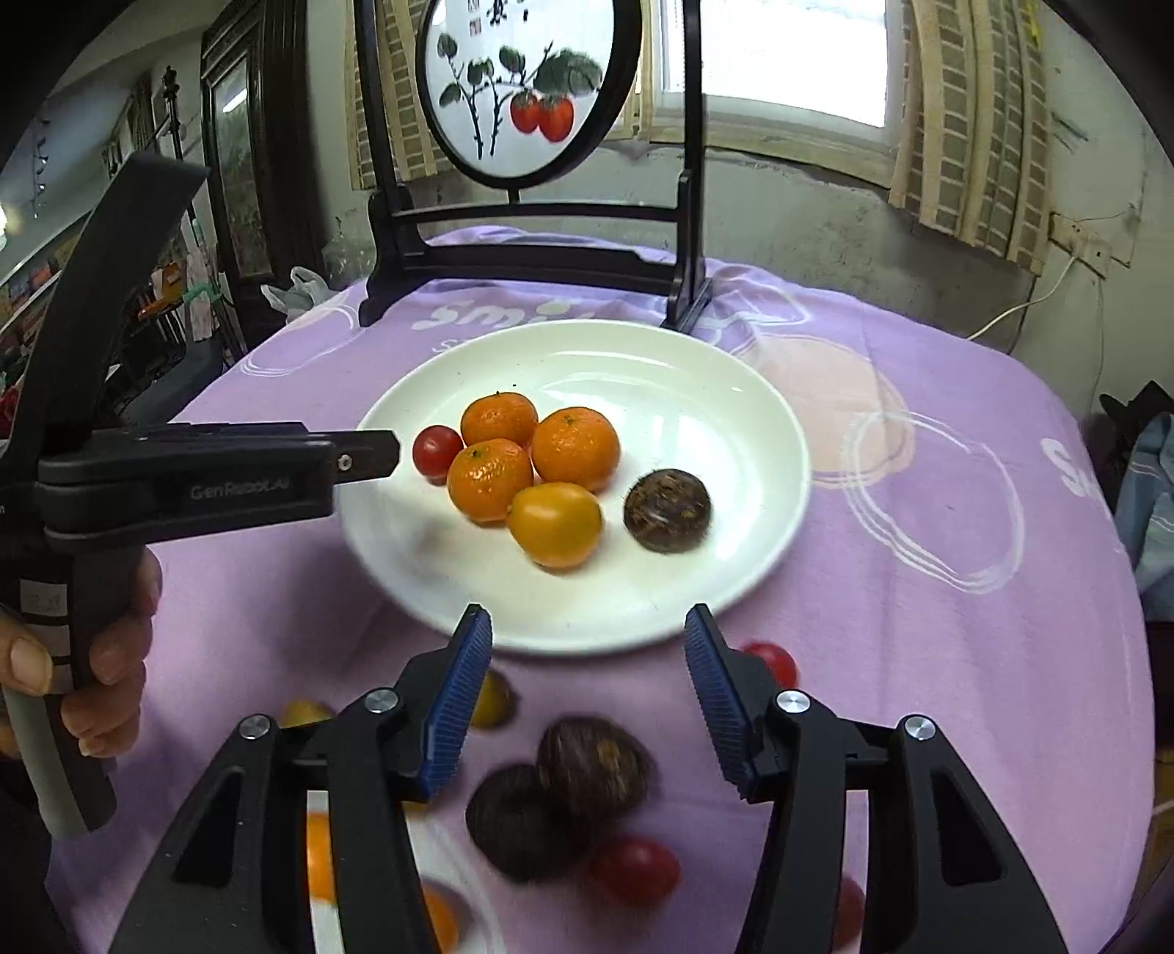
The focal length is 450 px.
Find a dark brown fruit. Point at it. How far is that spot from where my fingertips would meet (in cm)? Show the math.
Where the fingertips would meet: pixel (593, 624), depth ≈ 12.9 cm
Dark brown fruit: pixel (666, 508), depth ≈ 20.4 cm
Forward = object depth - fingertip depth = 20.4 - 12.9 = 7.5 cm
Right of the fingertips ≈ 3.4 cm
Down from the fingertips ≈ -3.3 cm
Total distance = √(forward² + right² + down²) = √(7.5² + 3.4² + (-3.3)²) = 8.9 cm
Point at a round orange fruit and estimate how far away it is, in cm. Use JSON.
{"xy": [507, 415], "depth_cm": 23.6}
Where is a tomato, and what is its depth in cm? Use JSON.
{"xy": [637, 872], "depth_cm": 10.8}
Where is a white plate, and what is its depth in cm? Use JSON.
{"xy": [687, 405], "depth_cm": 28.2}
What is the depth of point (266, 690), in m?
0.168
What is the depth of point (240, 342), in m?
1.386
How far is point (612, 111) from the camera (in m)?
0.232
